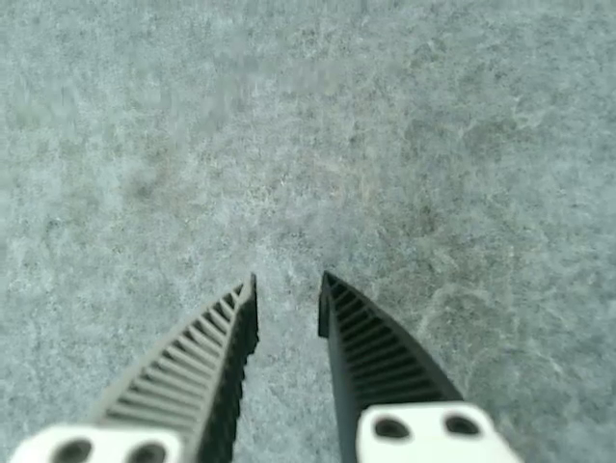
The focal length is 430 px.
Q1. How far does the camera sit from point (24,164)? (in mm)
A1. 217

Q2. What's the depth to point (331,128)? (in mm)
A2. 201

Q3. What's the depth to point (199,181)? (in mm)
A3. 204

Q4. I'd like the distance from the camera to point (543,59). (in mm)
A4. 195

Q5. What is the depth value of point (137,337)? (in mm)
A5. 191

Q6. Taking depth into account, what's the distance between point (271,136) and point (137,337)? (in mm)
A6. 108

Q7. Point (522,160) — depth? (in mm)
A7. 187

